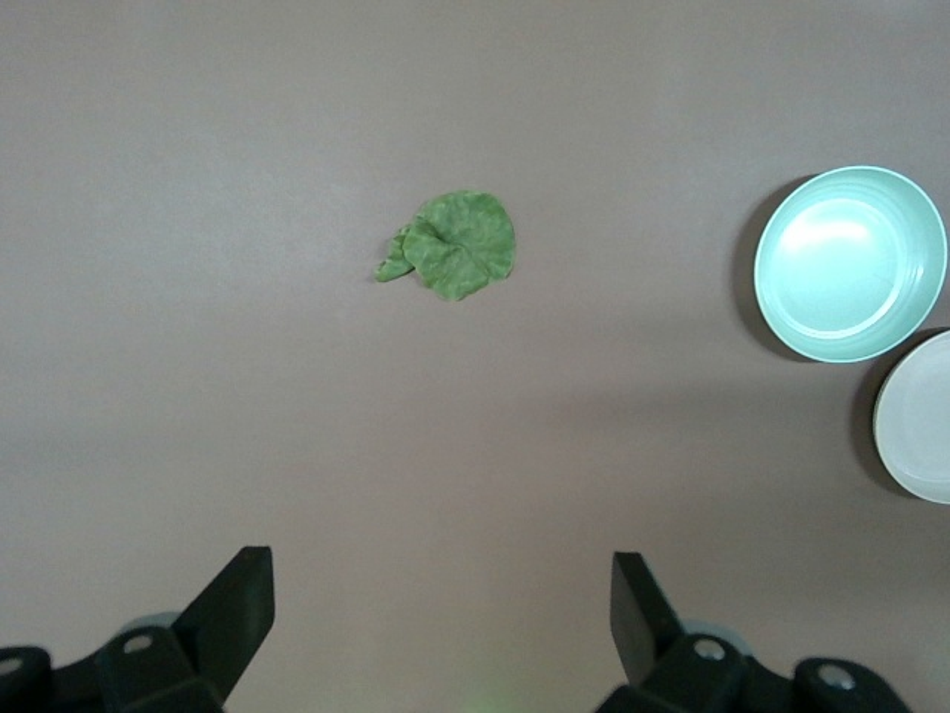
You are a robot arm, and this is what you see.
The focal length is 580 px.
What gripper opening do I need for the wrinkled green lettuce in cm? Use a full sentence.
The wrinkled green lettuce has a width of 11.8 centimetres.
How far is the mint-green plate located at [852, 248] located from the wrinkled green lettuce located at [456, 241] in cm? Use a full sentence.
The wrinkled green lettuce located at [456, 241] lies at a distance from the mint-green plate located at [852, 248] of about 41.6 centimetres.
